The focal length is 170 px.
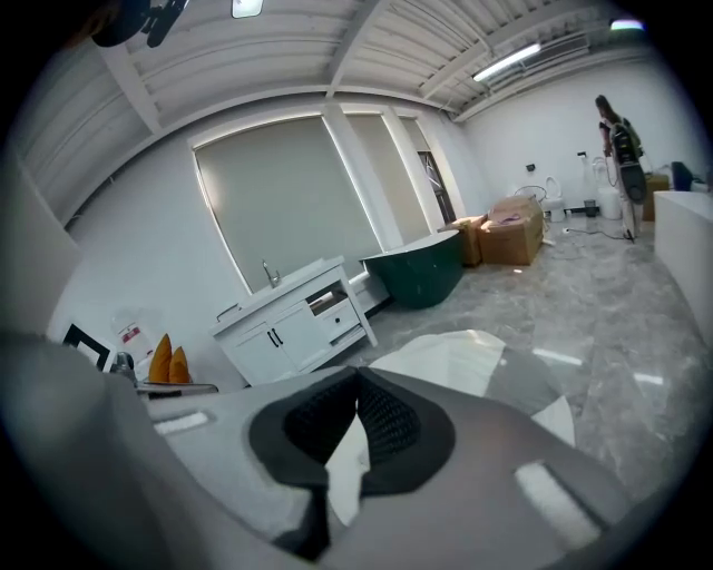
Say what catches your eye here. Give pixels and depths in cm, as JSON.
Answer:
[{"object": "seat", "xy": [468, 356], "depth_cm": 57.5}]

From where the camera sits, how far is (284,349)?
100.6 cm

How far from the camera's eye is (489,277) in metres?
1.397

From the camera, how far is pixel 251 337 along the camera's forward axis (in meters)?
0.908

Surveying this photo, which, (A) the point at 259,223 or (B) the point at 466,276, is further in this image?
(B) the point at 466,276

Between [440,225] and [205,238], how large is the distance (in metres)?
2.759

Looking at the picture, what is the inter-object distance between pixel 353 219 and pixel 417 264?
91.6 centimetres

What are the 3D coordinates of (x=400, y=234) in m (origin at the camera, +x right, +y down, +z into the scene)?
(0.501, -0.627, 1.882)

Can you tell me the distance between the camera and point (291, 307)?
3.305ft

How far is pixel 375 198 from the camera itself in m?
1.715

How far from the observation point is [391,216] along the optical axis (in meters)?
1.814

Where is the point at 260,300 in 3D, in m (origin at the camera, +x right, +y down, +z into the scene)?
(-0.568, 0.070, 0.907)

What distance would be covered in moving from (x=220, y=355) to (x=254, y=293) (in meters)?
0.666

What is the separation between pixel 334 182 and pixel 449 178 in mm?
1999

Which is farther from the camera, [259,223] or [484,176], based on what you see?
[484,176]

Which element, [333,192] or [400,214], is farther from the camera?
[400,214]

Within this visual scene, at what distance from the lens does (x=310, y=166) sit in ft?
4.935

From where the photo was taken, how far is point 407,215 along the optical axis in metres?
2.085
